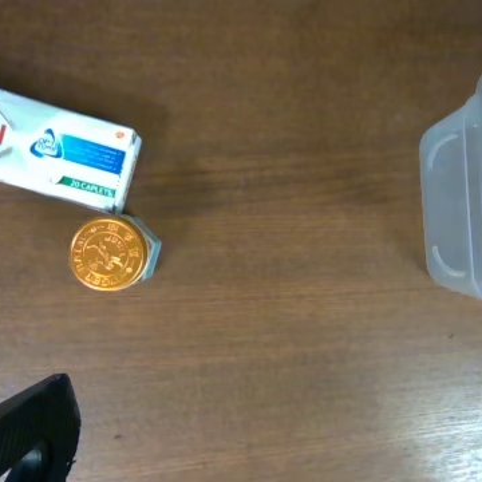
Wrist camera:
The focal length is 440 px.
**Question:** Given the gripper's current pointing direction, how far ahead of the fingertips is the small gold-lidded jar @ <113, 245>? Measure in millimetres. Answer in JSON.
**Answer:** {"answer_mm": 131}

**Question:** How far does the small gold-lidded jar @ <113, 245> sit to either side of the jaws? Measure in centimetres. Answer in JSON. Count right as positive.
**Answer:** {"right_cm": -9.3}

